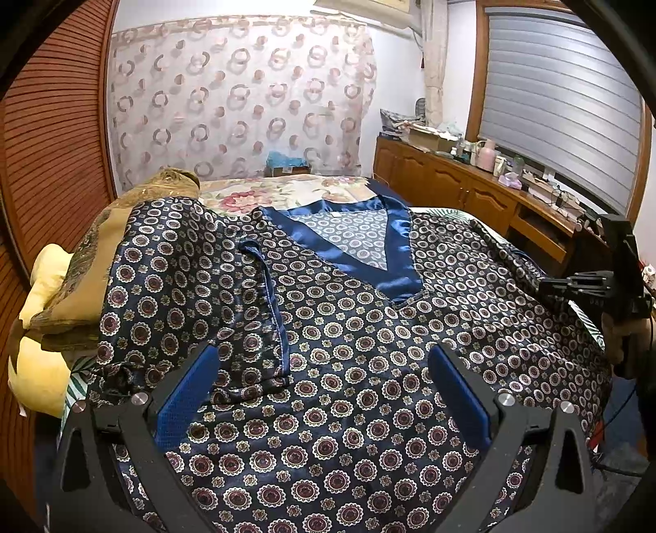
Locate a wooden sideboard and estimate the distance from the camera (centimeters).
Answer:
(472,189), 132.1 centimeters

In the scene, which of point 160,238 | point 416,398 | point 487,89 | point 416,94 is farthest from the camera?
point 416,94

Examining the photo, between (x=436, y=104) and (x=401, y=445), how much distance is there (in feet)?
8.087

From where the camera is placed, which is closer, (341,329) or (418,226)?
(341,329)

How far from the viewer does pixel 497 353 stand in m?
0.194

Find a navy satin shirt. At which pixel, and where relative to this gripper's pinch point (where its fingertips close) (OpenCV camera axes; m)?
[369,336], offset (0.039, 0.015, 0.072)

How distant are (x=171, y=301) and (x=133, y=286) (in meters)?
0.032

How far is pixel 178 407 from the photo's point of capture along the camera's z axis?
0.067 m

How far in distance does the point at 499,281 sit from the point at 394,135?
2.130m

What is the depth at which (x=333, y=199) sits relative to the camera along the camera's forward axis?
1.225 m

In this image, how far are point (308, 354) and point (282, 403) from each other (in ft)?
0.150

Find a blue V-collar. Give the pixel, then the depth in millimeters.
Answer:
(394, 250), 324 millimeters

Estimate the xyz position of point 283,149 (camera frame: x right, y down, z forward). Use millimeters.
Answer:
(-325, -1062, 1934)

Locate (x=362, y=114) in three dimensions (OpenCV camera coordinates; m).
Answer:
(0.358, -1.442, 1.918)

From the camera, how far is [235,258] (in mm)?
261

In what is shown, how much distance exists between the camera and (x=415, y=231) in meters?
0.365

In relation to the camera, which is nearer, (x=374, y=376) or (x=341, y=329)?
(x=374, y=376)

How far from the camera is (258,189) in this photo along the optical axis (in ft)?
4.165

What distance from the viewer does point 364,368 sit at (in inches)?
7.01

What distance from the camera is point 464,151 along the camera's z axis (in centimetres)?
158.8
